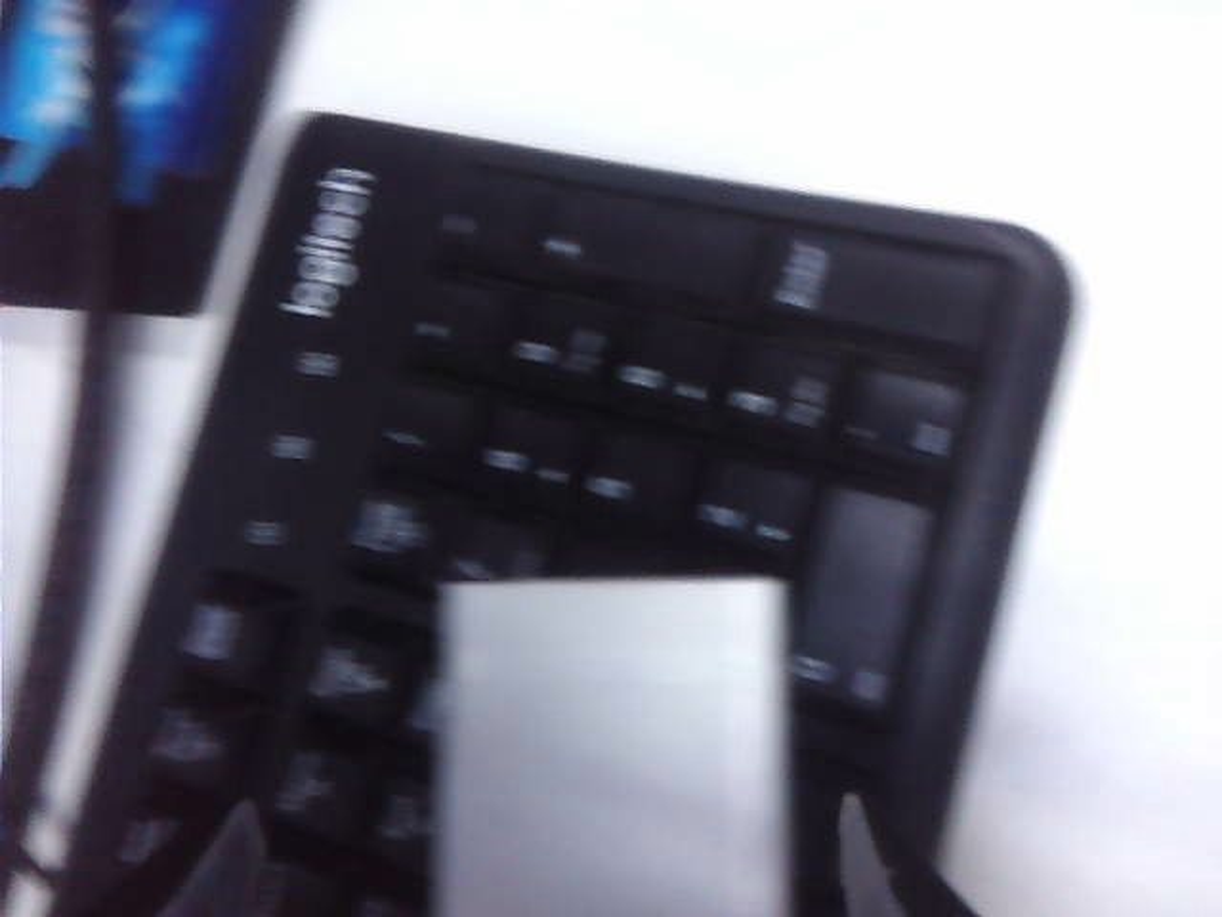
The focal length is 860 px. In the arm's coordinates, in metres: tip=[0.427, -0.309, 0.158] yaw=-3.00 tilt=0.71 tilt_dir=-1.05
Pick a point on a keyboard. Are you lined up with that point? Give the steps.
Keyboard: at (516, 363)
Going straight down, the gripper lands at: (571, 790)
Error right in the image ≈ -0.023 m
Error up in the image ≈ 0.062 m
Image right, in the arm's axes = (cos(yaw), sin(yaw)) = (cos(-3.00), sin(-3.00)) = (-0.990, -0.141)
Image up, in the arm's axes = (-sin(yaw), cos(yaw)) = (0.141, -0.990)
Move = error right × image right + error up × image up = -0.023 × (-0.990, -0.141) + 0.062 × (0.141, -0.990) = (0.032, -0.058) m
Goal = tip + move = (0.427, -0.309) + (0.032, -0.058) = (0.459, -0.367) m
Distance to move = √(0.032² + (-0.058)²) = 0.066 m
Lined up (within 0.02 m)? 0.066 ≥ 0.02, so no
